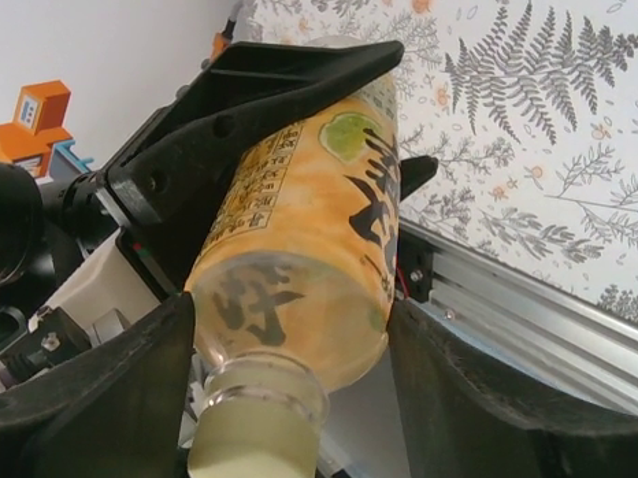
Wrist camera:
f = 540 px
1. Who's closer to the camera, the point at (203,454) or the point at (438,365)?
the point at (438,365)
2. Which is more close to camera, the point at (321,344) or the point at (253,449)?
the point at (253,449)
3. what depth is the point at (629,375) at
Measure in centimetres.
40.5 centimetres
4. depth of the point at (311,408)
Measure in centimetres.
12.5 centimetres
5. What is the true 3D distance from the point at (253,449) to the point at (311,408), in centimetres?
1.7 centimetres
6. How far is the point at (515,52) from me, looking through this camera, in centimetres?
39.5 centimetres
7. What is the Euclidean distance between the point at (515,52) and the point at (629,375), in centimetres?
25.2 centimetres
